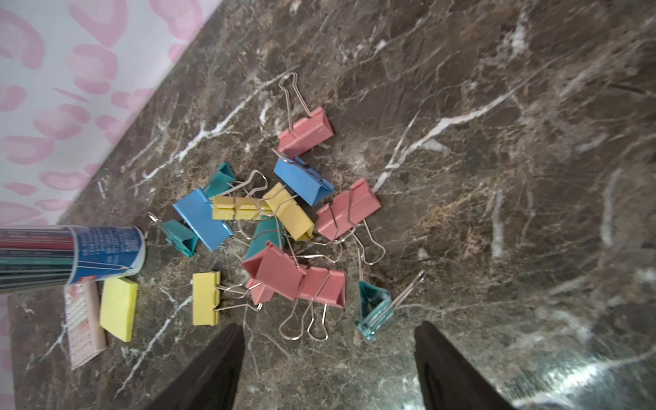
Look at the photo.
Of the pink clip seen at (x=358, y=195) and the yellow binder clip seen at (x=231, y=208), which is farther away from the fingertips on the gripper? The yellow binder clip
Which lateral side of the teal clip seen at (x=224, y=177), as seen in the photo, are the fingertips on? Right
